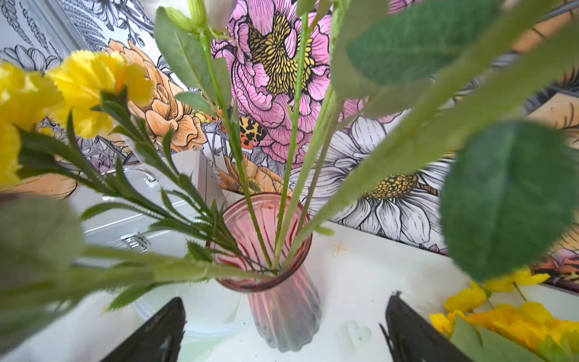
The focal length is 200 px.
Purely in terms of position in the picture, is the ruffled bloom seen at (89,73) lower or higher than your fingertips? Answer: Higher.
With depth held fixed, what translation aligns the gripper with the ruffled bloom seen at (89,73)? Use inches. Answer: Left: 5.3 in, then up: 3.6 in.
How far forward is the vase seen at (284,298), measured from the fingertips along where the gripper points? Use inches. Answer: 3.2 in.
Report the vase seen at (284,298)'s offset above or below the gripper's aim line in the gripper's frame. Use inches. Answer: Down: 4.1 in.
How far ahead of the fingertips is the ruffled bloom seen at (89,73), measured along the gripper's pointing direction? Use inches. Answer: 3.6 in.
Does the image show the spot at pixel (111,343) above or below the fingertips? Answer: Below.
